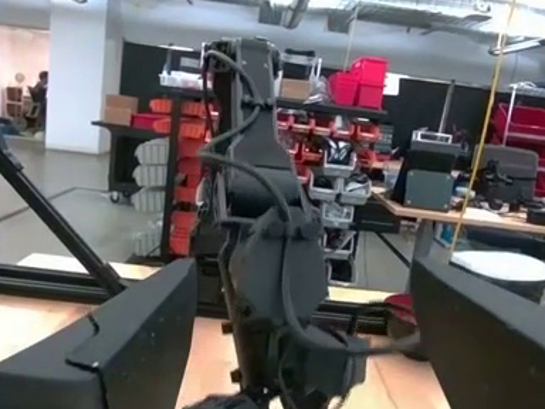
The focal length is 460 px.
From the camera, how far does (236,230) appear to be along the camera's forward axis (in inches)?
14.14

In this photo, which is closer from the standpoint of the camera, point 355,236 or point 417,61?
point 355,236

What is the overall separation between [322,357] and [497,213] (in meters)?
2.426

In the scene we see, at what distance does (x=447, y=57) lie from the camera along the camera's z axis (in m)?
5.019

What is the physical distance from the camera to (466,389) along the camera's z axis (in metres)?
0.085

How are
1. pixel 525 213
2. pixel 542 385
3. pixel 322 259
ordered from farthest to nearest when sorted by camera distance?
1. pixel 525 213
2. pixel 322 259
3. pixel 542 385

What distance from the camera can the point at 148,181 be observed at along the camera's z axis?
2795mm

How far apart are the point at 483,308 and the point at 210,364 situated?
562mm

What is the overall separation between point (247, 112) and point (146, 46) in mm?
4573

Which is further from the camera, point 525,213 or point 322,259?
point 525,213

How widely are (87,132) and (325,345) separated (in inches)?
218.21

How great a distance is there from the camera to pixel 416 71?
5.038m

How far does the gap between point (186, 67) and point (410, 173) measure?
4.910ft

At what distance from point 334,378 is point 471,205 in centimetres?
242.4

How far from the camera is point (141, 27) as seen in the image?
5.114 meters

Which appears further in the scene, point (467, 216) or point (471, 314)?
point (467, 216)

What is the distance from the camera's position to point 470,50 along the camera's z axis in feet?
16.419

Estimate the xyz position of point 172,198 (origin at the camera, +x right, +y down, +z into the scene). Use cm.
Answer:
(-60.8, -3.9, 276.2)

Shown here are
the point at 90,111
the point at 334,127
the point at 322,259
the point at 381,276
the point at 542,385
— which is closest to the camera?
the point at 542,385

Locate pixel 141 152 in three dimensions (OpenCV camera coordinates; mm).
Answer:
(-802, -316, 2768)

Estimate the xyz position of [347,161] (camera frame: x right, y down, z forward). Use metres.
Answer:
(0.365, -0.214, 2.278)

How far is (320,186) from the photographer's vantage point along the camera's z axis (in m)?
2.333

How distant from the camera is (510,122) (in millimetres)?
4514
